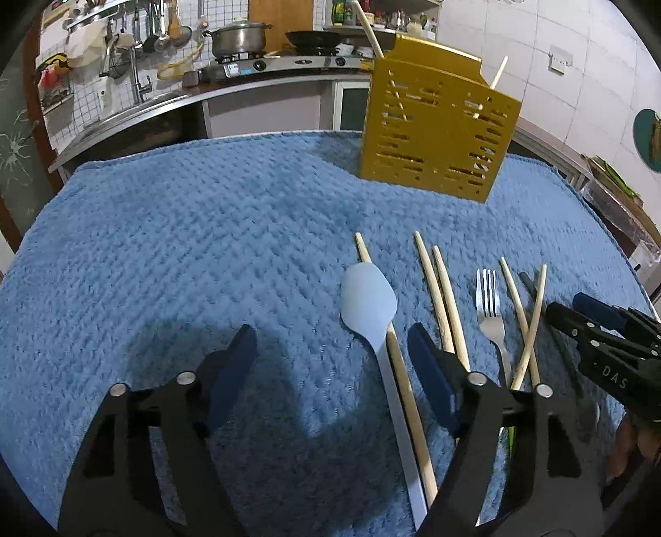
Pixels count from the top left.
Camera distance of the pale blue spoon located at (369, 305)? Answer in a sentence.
I'd say 14.4 cm.
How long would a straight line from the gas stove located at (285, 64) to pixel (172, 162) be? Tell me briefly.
Around 88.1 cm.
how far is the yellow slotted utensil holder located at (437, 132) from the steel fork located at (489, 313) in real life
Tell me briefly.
Just about 17.0 cm.
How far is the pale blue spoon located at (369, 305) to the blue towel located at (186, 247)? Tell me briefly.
~14.4 cm
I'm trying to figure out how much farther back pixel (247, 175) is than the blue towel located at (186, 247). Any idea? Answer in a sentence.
Pixel (247, 175) sits 7.4 cm further back.
